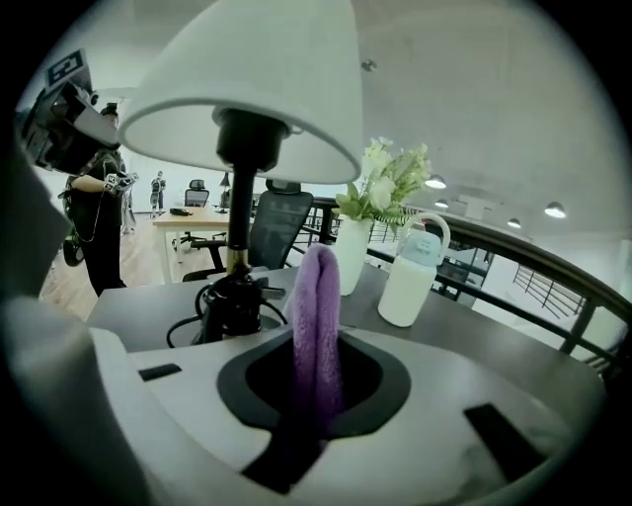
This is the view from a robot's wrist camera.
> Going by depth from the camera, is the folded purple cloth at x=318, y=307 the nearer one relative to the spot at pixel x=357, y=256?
yes
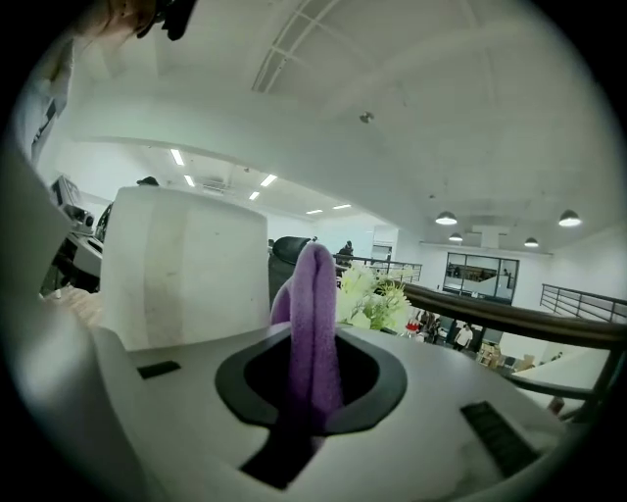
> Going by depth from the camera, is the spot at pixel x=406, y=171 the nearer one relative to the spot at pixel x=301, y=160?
no
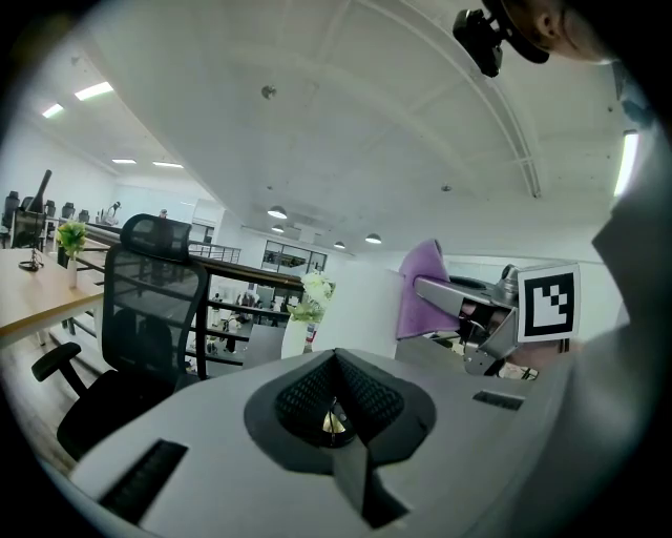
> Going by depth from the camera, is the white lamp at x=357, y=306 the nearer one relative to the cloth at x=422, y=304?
no
